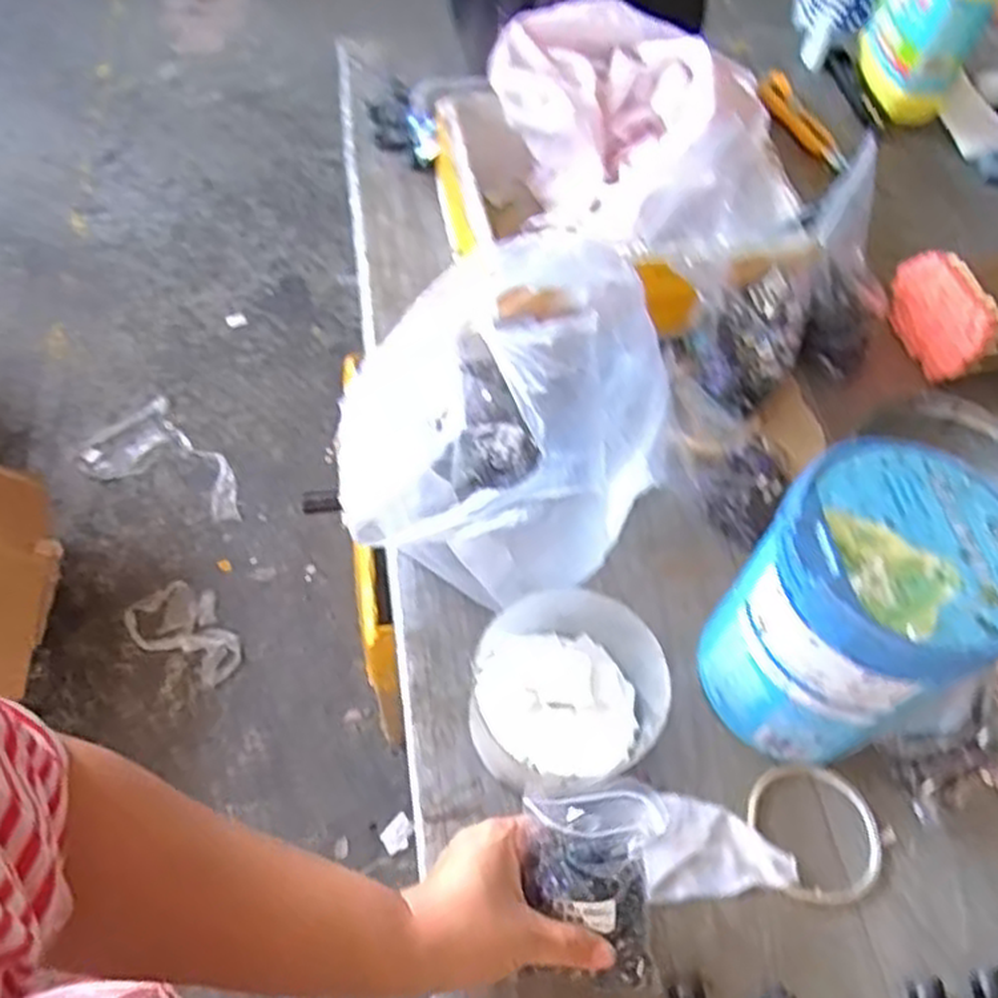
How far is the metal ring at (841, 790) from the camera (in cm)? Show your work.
Edges: (816, 766), (817, 906)
Actual size ≈ 8.7 cm
Size in pixels = √((817 − 816)² + (906 − 766)²) = 140 px
Focal length ≈ 830 px
Depth = focal length × actual size ÷ size in pixels = 830 × 8.7 ÷ 140 = 51.6 cm
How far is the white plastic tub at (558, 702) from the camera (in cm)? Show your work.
Edges: (573, 587), (572, 791)
Actual size ≈ 12.7 cm
Size in pixels = √((573 − 572)² + (791 − 587)²) = 204 px
Depth = focal length × actual size ÷ size in pixels = 830 × 12.7 ÷ 204 = 51.7 cm
